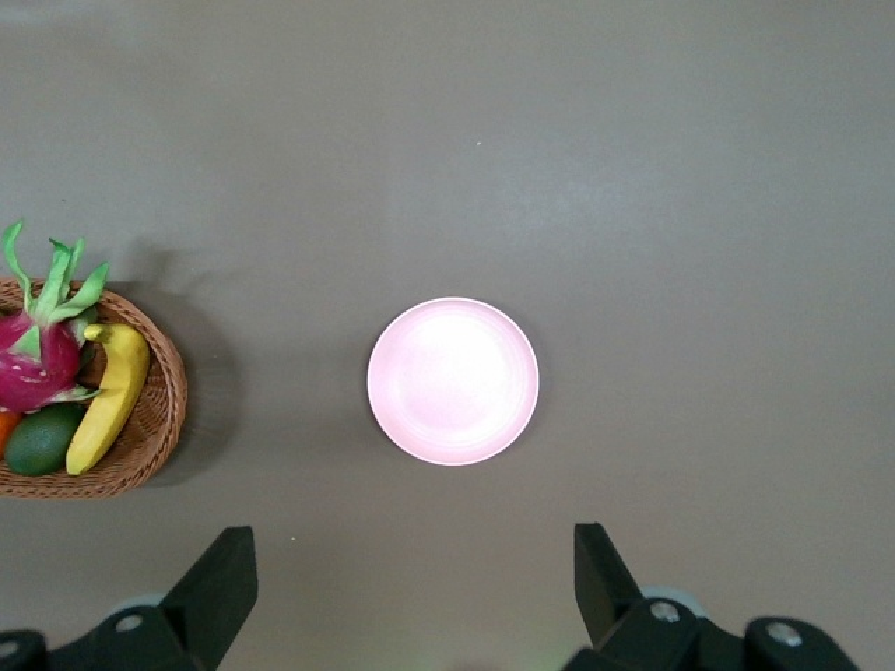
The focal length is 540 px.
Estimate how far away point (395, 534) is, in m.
0.671
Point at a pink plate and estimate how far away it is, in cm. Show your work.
Location: (452, 376)
Edges: (368, 381), (537, 381)
Apparent size = 537 − 368 = 169 px
True size ≈ 19.4 cm
Distance from the camera = focal length × true size ÷ apparent size = 540 × 19.4 ÷ 169 = 62.0 cm
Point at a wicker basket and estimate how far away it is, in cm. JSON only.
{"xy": [147, 439], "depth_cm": 64.3}
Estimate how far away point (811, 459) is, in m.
0.651
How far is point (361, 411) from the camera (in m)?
0.650
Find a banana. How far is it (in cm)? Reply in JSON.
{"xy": [126, 348], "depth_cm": 57.5}
